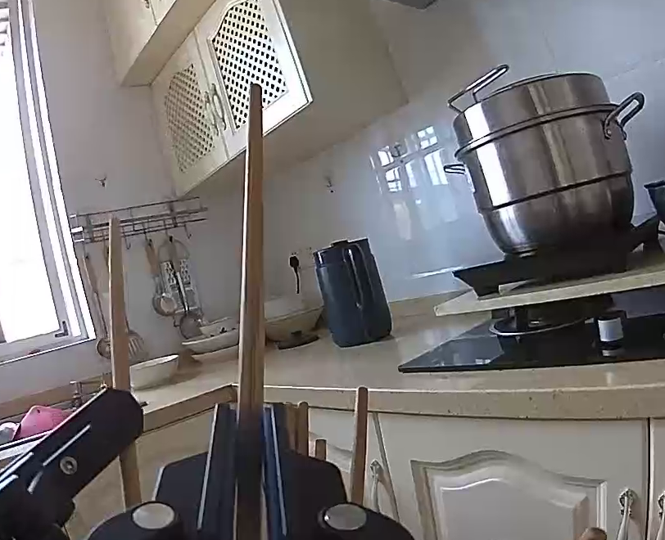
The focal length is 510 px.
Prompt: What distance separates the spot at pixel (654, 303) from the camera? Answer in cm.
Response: Approx. 54.5cm

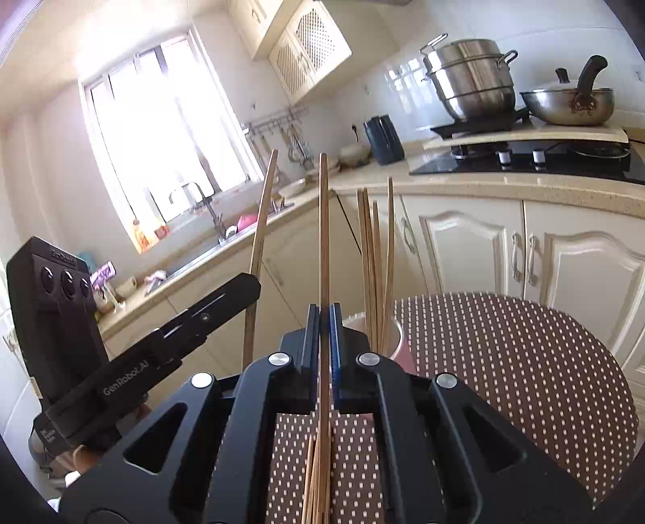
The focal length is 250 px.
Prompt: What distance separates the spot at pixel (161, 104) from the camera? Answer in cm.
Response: Approx. 113.8cm

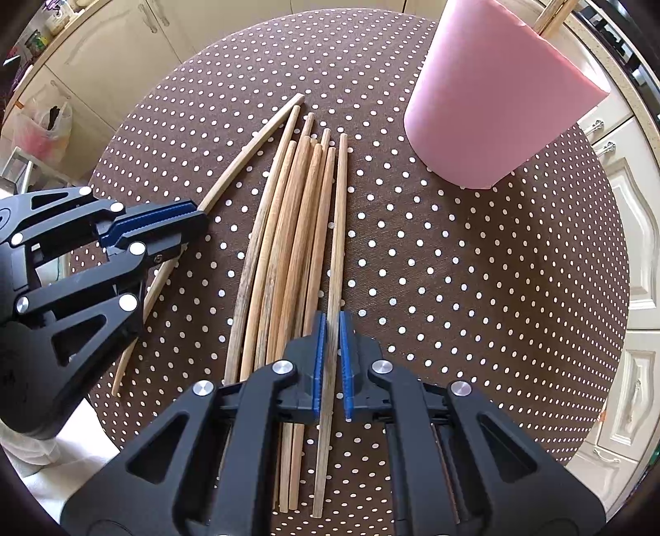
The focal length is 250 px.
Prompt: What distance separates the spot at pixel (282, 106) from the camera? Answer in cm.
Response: Approx. 15.4cm

